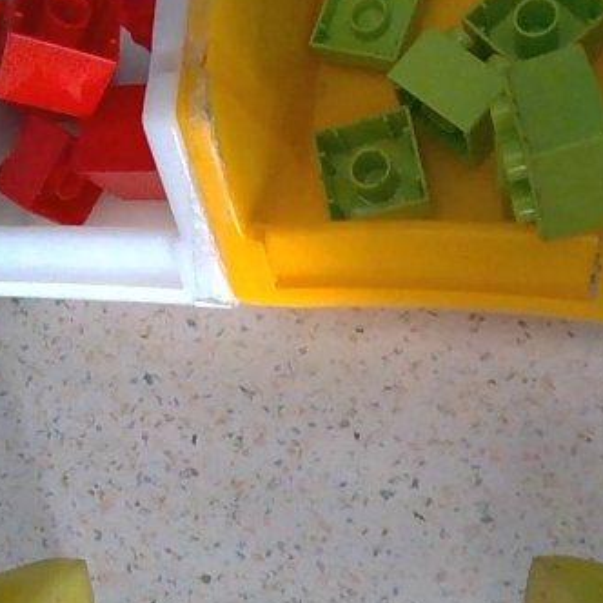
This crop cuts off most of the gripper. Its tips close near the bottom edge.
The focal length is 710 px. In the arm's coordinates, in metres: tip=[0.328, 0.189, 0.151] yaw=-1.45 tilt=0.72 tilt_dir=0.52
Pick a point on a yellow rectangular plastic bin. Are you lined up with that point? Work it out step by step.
Yellow rectangular plastic bin: at (255, 97)
Spot straight below the gripper: (449, 522)
Gap right in the image ≈ -0.042 m
Gap up in the image ≈ 0.121 m
Image right, in the arm's axes = (cos(yaw), sin(yaw)) = (cos(-1.45), sin(-1.45)) = (0.121, -0.993)
Image up, in the arm's axes = (-sin(yaw), cos(yaw)) = (0.993, 0.121)
Move = gap right * image right + gap up * image up = -0.042 * (0.121, -0.993) + 0.121 * (0.993, 0.121) = (0.115, 0.056) m
New position = tip + move = (0.328, 0.189) + (0.115, 0.056) = (0.443, 0.245) m
Length of the move = sqrt(0.115^2 + 0.056^2) = 0.128 m
Lined up (within 0.02 m)? 0.128 >= 0.02, so no
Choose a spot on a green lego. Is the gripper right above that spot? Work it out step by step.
Green lego: at (373, 4)
Spot straight below the gripper: (449, 522)
Gap right in the image ≈ -0.014 m
Gap up in the image ≈ 0.172 m
Image right, in the arm's axes = (cos(yaw), sin(yaw)) = (cos(-1.45), sin(-1.45)) = (0.121, -0.993)
Image up, in the arm's axes = (-sin(yaw), cos(yaw)) = (0.993, 0.121)
Move = gap right * image right + gap up * image up = -0.014 * (0.121, -0.993) + 0.172 * (0.993, 0.121) = (0.169, 0.035) m
New position = tip + move = (0.328, 0.189) + (0.169, 0.035) = (0.497, 0.224) m
Length of the move = sqrt(0.169^2 + 0.035^2) = 0.173 m
Lined up (within 0.02 m)? 0.173 >= 0.02, so no
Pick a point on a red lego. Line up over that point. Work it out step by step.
Red lego: at (37, 178)
Spot straight below the gripper: (449, 522)
Gap right in the image ≈ -0.135 m
Gap up in the image ≈ 0.119 m
Image right, in the arm's axes = (cos(yaw), sin(yaw)) = (cos(-1.45), sin(-1.45)) = (0.121, -0.993)
Image up, in the arm's axes = (-sin(yaw), cos(yaw)) = (0.993, 0.121)
Move = gap right * image right + gap up * image up = -0.135 * (0.121, -0.993) + 0.119 * (0.993, 0.121) = (0.102, 0.148) m
New position = tip + move = (0.328, 0.189) + (0.102, 0.148) = (0.430, 0.337) m
Length of the move = sqrt(0.102^2 + 0.148^2) = 0.180 m
Already lined up (within 0.02 m)? 0.180 >= 0.02, so no
